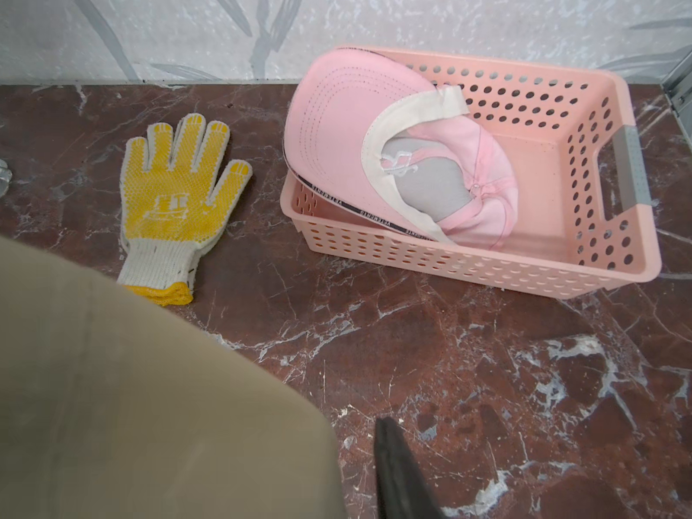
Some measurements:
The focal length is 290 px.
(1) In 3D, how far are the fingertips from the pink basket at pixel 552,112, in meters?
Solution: 0.394 m.
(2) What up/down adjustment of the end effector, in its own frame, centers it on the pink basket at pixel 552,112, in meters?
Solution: It's 0.081 m up in the gripper's frame.
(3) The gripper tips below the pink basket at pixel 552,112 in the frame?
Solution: Yes.
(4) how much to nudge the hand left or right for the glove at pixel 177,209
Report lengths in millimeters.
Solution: 193 mm to the left, more or less.
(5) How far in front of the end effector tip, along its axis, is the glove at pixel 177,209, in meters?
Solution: 0.257 m along the approach axis.
